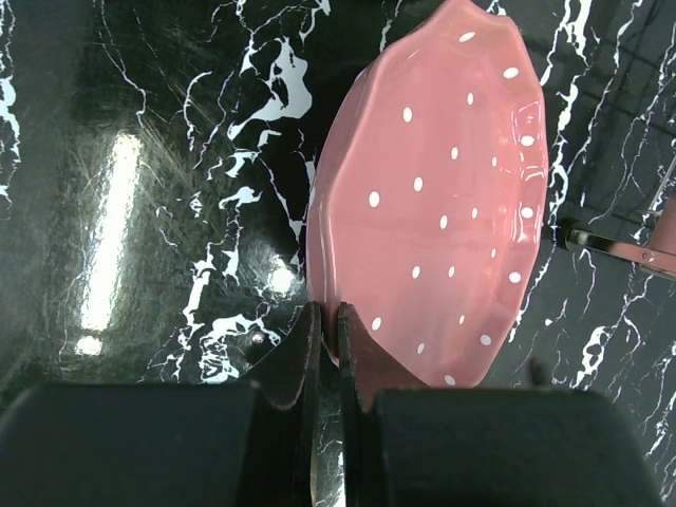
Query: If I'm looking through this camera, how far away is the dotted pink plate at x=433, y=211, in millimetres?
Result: ~196 mm
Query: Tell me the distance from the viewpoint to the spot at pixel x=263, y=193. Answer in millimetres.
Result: ~230 mm
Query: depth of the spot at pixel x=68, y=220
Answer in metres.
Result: ~0.206 m
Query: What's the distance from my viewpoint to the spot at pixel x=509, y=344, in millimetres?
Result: ~313 mm
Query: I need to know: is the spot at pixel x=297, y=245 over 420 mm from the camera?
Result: no
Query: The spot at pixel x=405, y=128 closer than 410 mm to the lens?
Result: yes
